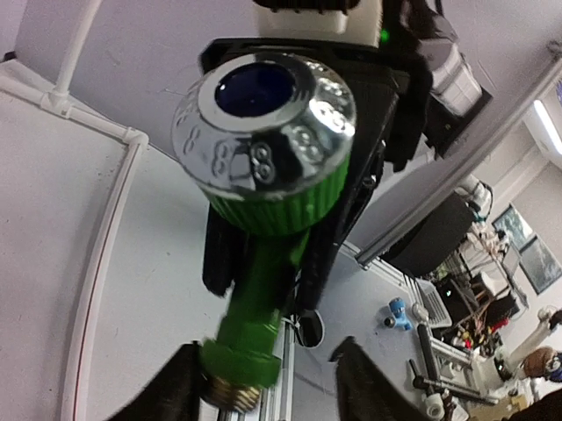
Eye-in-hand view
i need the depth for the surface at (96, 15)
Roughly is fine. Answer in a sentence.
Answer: The depth is 458 mm.
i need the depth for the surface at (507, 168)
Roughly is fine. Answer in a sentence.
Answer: The depth is 3743 mm.
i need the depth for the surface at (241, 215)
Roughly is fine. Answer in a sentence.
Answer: The depth is 79 mm.
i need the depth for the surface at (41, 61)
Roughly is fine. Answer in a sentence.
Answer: The depth is 501 mm.
